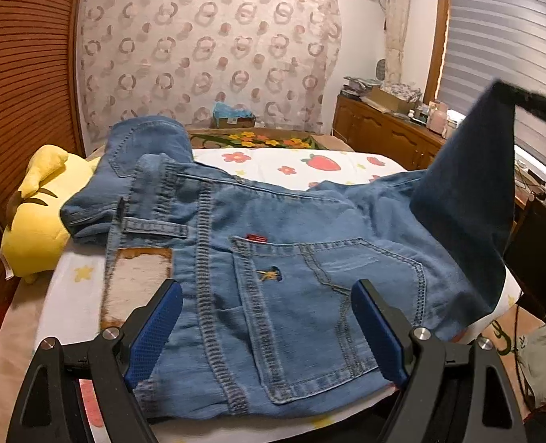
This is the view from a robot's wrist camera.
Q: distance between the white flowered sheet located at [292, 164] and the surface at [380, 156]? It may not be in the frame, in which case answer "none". 28 centimetres.
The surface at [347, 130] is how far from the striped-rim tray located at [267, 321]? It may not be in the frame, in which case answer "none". none
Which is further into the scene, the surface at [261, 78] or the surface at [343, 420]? The surface at [261, 78].
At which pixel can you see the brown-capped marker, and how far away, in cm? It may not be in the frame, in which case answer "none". none
